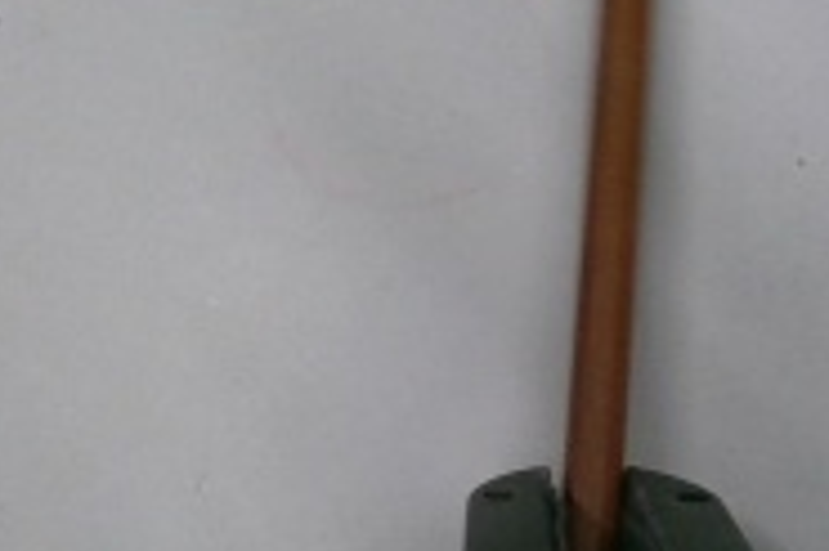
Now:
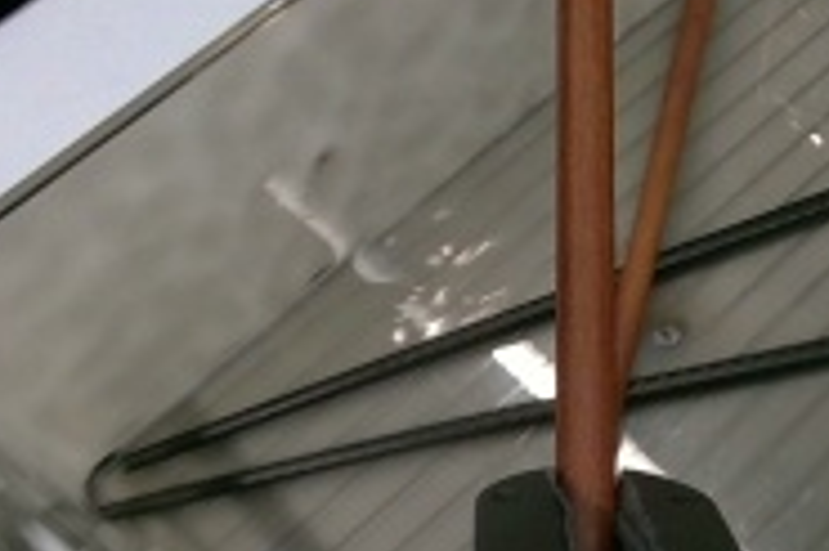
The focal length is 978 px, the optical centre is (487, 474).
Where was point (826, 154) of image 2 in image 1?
out of view
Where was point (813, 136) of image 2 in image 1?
out of view
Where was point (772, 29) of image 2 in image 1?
out of view
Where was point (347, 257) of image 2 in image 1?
out of view
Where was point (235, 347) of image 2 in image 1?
out of view
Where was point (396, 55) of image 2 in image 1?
out of view
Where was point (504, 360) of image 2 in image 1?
out of view
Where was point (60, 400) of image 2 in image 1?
out of view
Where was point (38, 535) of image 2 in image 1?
out of view
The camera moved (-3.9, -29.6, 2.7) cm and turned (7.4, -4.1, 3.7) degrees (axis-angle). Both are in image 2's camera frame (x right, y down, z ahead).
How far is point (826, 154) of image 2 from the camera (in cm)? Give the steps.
Same point in image 1: out of view, so can't triangulate
Depth by eye ≈ 24.4 cm
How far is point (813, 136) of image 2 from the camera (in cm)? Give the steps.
Same point in image 1: out of view, so can't triangulate
Depth by eye ≈ 24.6 cm
